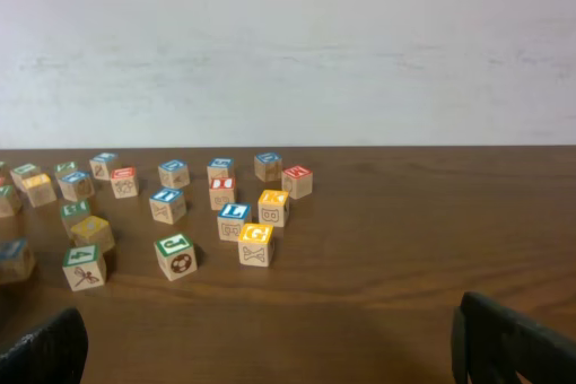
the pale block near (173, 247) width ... 1.4 inches.
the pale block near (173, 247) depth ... 13.6 inches.
